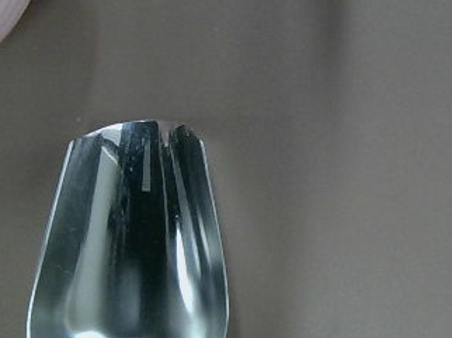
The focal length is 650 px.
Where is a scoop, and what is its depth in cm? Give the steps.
Position in the image: (129, 281)
Opposite edges: (35, 277), (228, 319)
Apparent size = sqrt((228 - 35)^2 + (319 - 277)^2) = 198 px
Actual size: about 9.7 cm
Depth = focal length * actual size / apparent size = 650 * 9.7 / 198 = 31.8 cm
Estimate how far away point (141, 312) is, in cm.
31.8
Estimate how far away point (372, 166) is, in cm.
34.5
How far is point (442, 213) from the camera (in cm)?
34.2
